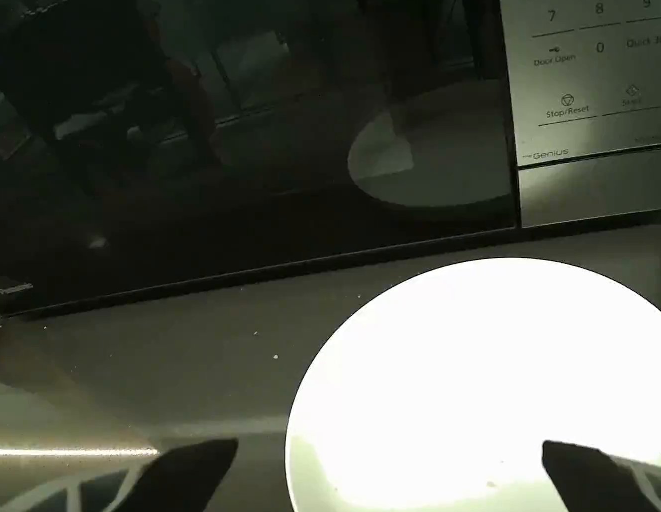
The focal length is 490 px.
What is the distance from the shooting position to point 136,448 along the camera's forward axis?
0.895 ft

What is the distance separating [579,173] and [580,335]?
89 mm

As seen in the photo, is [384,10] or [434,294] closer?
[384,10]

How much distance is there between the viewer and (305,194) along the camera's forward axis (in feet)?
0.943

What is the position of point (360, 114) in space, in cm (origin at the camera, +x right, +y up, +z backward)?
(1.4, 7.2, -25.0)

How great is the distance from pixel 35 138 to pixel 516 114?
269 millimetres

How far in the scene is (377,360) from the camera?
247 millimetres

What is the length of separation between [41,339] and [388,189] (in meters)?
0.313

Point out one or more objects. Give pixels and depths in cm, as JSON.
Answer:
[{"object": "bare white plate", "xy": [479, 381], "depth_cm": 22.4}]

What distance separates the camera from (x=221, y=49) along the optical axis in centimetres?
23.9

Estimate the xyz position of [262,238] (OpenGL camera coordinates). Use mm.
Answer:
(-44, 12, -315)

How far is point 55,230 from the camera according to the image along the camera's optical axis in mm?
336

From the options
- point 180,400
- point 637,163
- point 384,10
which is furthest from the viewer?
point 180,400

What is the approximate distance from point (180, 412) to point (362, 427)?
119 mm

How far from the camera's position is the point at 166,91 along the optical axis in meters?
0.258

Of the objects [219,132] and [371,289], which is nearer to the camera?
[219,132]

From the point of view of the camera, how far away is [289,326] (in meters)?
0.306

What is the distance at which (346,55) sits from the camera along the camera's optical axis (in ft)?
0.760
